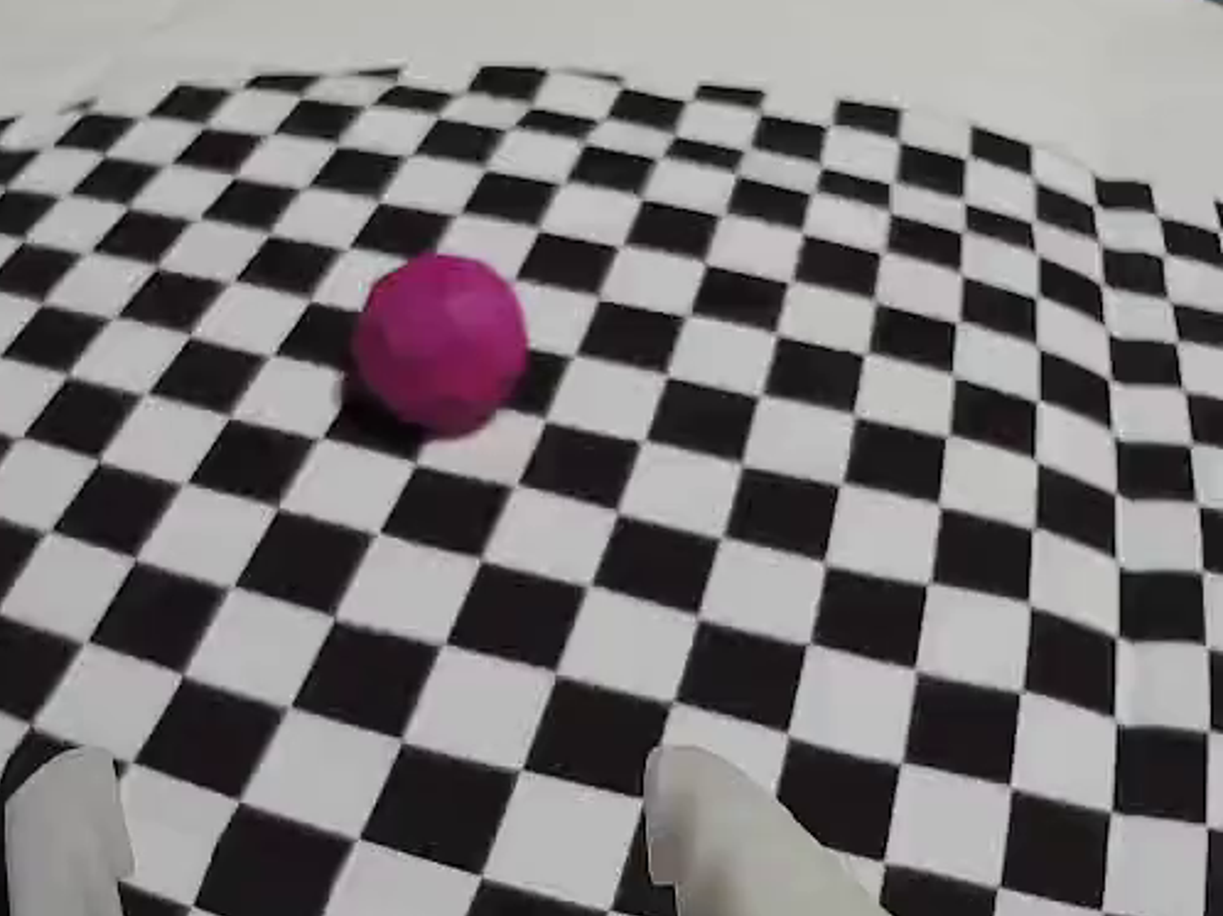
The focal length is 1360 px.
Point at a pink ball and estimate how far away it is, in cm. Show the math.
Position in the image: (440, 335)
Opposite edges: (407, 421), (477, 262)
Apparent size = √((477 − 407)² + (421 − 262)²) = 174 px
Real size ≈ 3.3 cm
Depth = focal length × real size / apparent size = 1360 × 3.3 / 174 = 25.8 cm
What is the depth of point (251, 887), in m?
0.20
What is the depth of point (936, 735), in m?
0.22
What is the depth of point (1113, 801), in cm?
21.1
